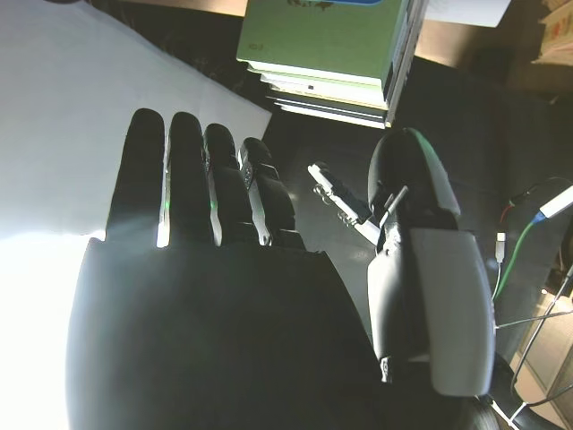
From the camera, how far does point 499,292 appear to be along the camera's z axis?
815 millimetres

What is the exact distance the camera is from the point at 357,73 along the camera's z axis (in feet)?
0.87

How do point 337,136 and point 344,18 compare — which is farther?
point 337,136

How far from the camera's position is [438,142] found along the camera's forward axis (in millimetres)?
768

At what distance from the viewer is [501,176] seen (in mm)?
769

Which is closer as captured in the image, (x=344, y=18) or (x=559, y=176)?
(x=344, y=18)

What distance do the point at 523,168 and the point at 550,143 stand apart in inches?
3.91

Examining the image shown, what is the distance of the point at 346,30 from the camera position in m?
0.27

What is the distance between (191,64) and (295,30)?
20.5 cm

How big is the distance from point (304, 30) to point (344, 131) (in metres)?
0.53

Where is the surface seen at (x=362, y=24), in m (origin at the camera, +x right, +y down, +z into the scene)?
(0.071, -0.197, 0.263)

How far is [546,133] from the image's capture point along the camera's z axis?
74.3 centimetres

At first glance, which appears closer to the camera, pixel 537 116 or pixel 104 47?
pixel 104 47

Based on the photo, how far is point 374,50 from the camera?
0.855ft

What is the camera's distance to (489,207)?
781mm

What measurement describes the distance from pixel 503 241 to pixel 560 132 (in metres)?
0.34

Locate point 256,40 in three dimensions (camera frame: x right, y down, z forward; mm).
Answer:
(-33, -201, 293)

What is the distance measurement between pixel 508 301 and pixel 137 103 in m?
1.04

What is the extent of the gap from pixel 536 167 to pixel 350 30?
80.6cm

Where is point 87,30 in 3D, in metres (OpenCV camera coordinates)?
(-0.204, -0.204, 0.272)

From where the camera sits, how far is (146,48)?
33.9 cm
